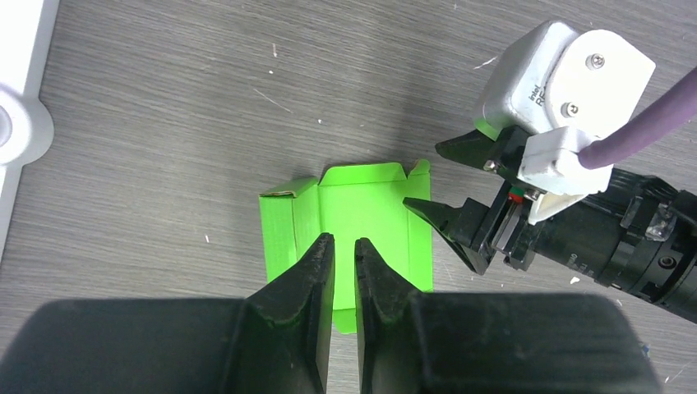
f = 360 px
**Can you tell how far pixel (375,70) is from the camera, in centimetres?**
30.3

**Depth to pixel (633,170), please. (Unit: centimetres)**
35.9

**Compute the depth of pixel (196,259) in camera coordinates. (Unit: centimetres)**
30.2

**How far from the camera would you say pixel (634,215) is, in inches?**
6.3

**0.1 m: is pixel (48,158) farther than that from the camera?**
yes

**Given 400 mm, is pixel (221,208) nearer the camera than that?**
yes

